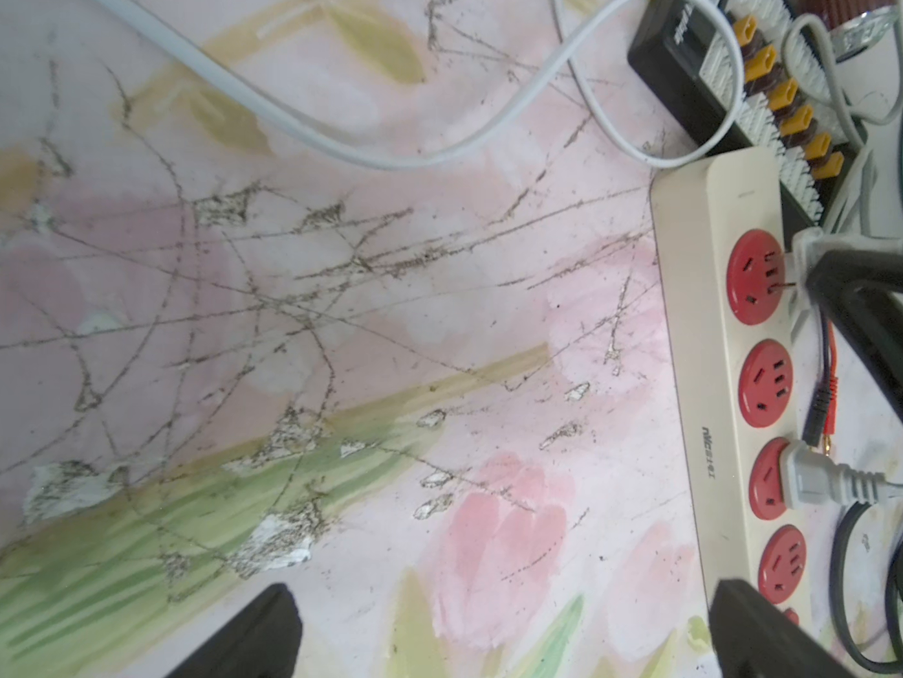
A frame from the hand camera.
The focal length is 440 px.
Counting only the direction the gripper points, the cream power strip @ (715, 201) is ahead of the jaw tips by 0.11 meters.
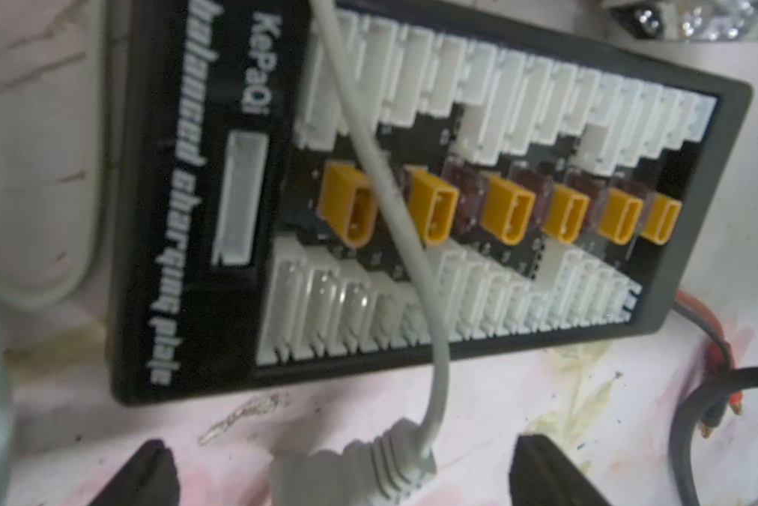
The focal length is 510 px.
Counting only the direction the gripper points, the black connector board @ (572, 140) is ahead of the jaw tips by 0.04 meters.
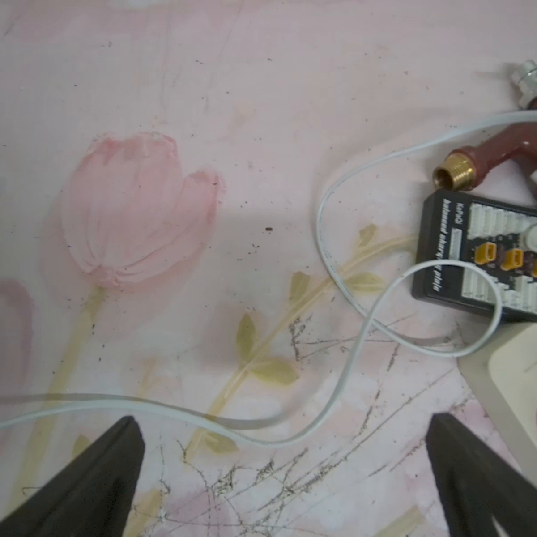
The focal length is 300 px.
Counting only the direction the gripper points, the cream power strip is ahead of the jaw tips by 0.06 meters.
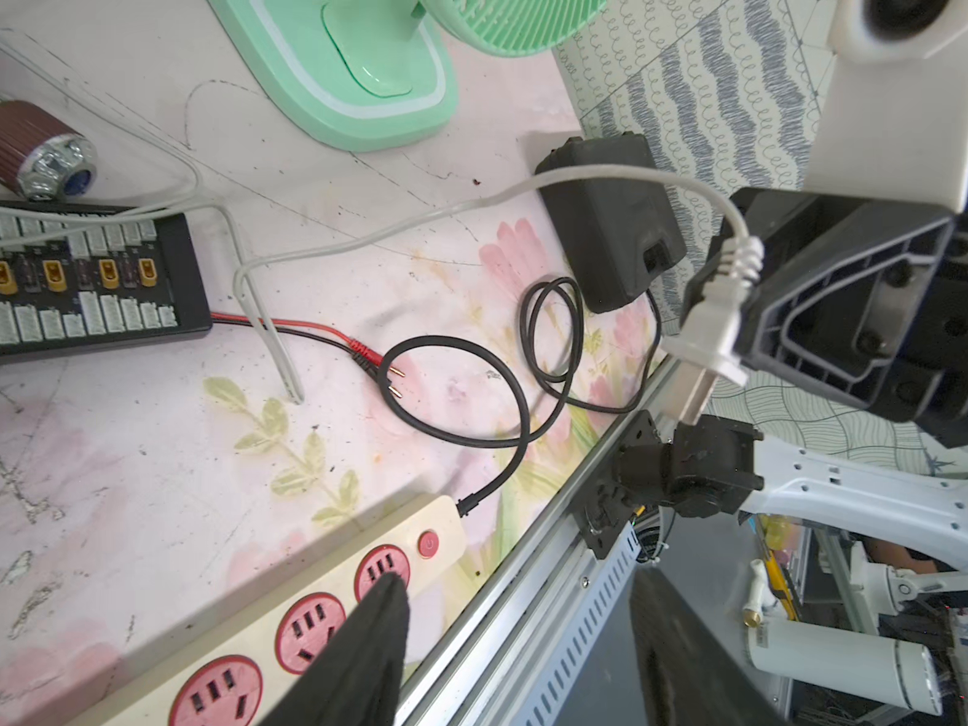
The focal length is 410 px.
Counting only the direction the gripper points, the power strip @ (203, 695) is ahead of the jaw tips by 0.04 meters.
